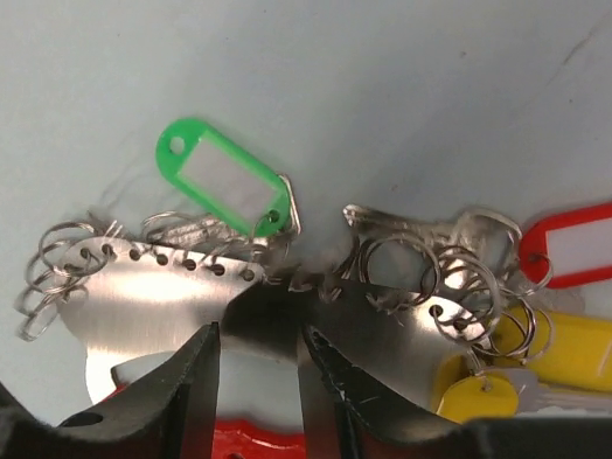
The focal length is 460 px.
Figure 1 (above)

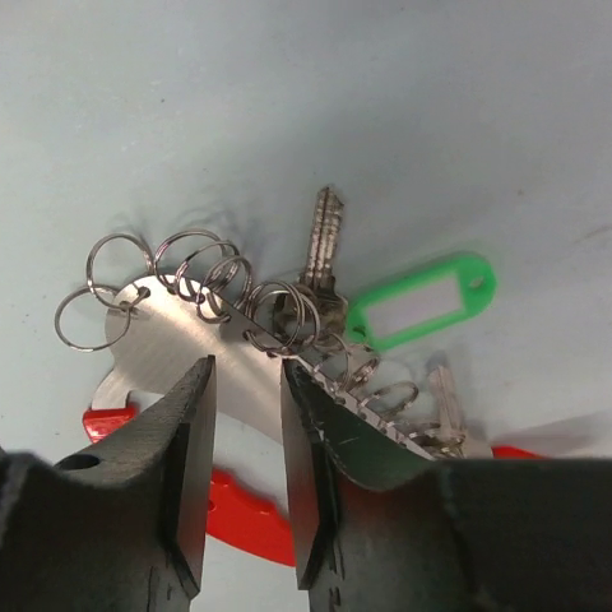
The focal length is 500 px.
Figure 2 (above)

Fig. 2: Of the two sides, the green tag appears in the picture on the right.
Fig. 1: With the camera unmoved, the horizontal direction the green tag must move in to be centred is right.
